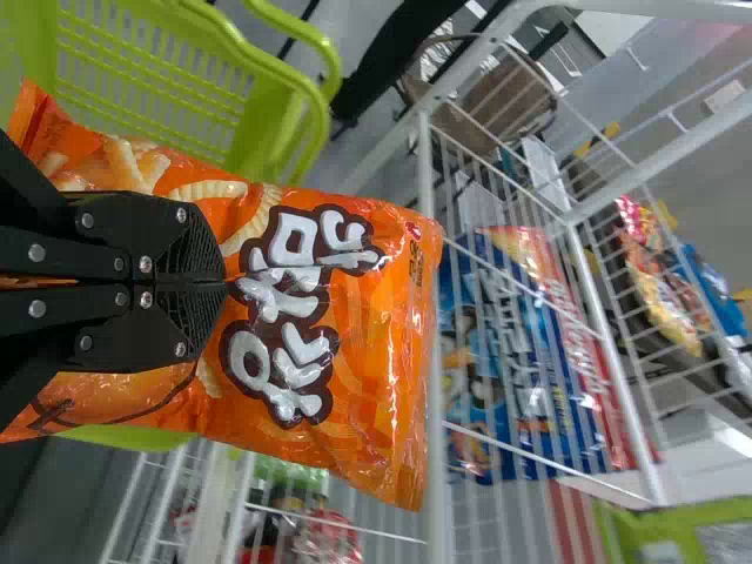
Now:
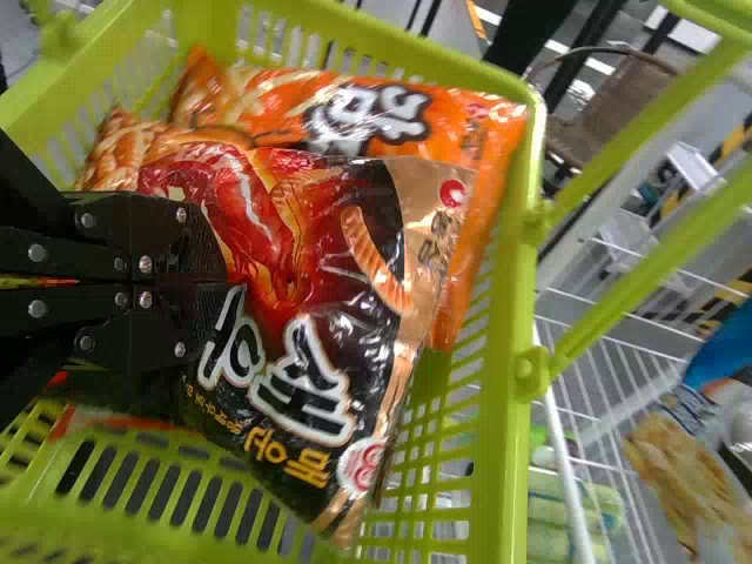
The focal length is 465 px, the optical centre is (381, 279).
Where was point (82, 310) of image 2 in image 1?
on the gripper
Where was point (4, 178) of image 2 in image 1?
on the gripper
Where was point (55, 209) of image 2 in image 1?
on the gripper
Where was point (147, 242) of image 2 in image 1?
on the gripper
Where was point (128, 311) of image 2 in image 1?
on the gripper
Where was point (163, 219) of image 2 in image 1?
on the gripper
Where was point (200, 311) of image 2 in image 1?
on the gripper
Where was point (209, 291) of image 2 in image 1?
on the gripper
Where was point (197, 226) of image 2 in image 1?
on the gripper
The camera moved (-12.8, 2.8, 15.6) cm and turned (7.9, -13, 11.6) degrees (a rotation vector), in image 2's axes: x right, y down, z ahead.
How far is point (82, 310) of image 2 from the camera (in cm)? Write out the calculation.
Same point in image 1: it moves with the camera, so can't triangulate
Depth by eye ≈ 10.5 cm
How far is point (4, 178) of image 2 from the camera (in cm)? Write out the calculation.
Same point in image 1: it moves with the camera, so can't triangulate
Depth by eye ≈ 8.9 cm
